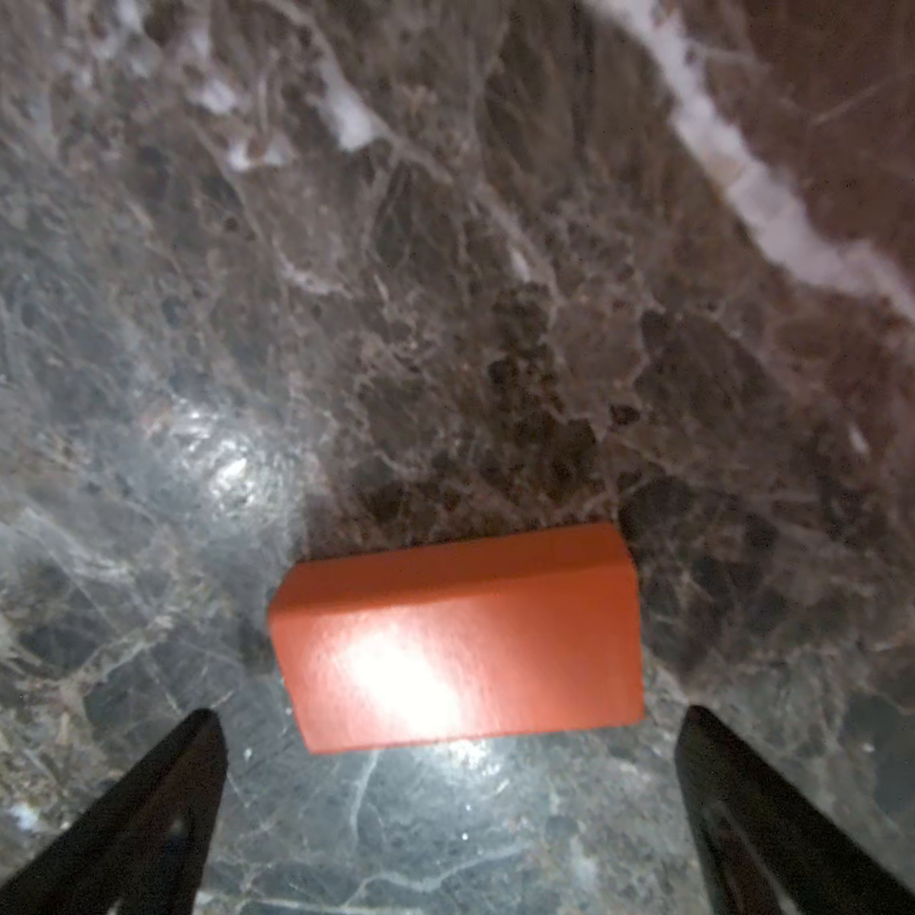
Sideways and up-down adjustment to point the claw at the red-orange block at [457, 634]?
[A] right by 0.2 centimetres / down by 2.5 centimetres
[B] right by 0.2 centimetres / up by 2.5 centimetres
B
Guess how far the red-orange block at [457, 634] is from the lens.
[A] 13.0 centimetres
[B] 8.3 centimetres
B
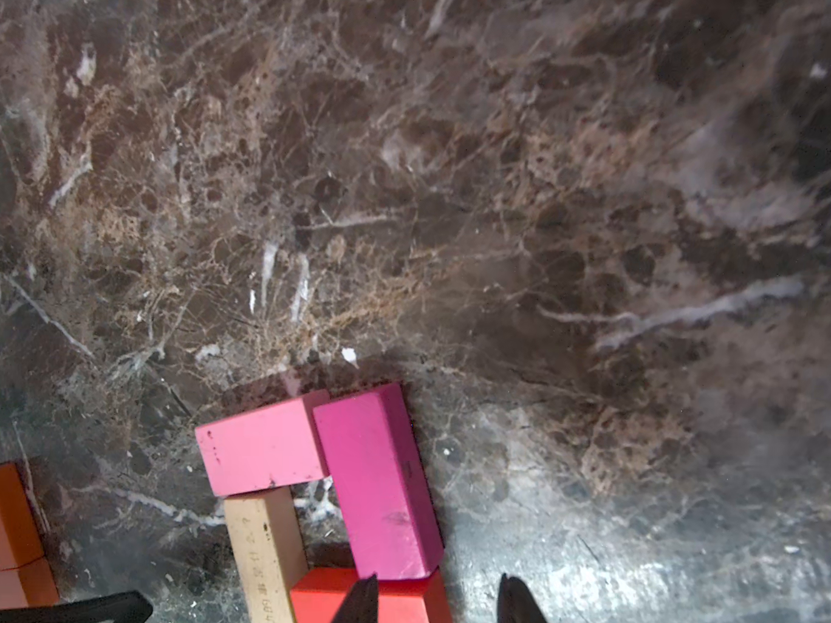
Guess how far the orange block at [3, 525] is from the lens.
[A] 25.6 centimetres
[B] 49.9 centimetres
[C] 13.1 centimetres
A
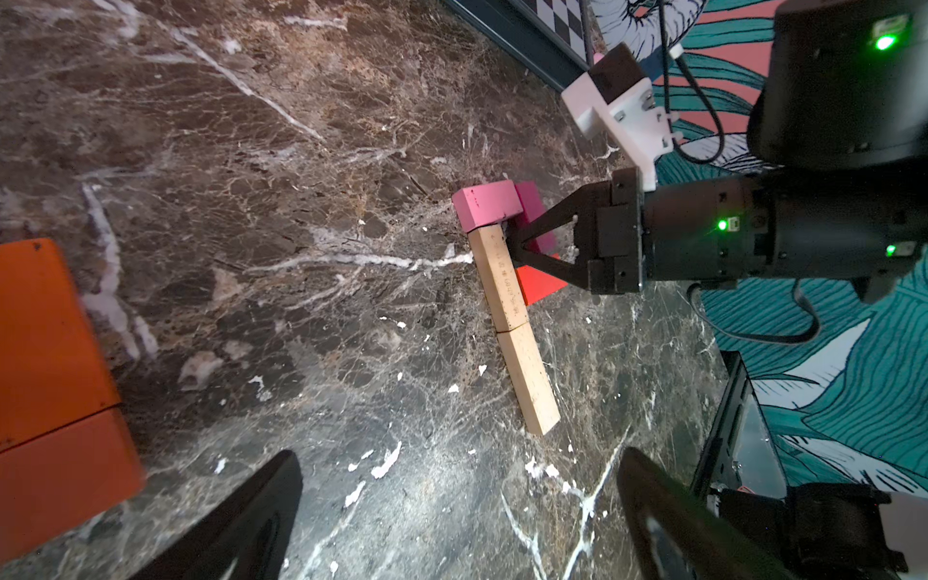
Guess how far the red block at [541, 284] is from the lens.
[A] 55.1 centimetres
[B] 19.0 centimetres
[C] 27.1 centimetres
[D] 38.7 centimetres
C
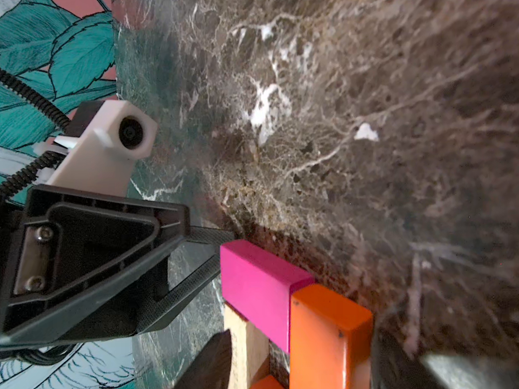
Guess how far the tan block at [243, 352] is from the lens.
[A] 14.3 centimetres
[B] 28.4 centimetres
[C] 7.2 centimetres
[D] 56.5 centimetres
A
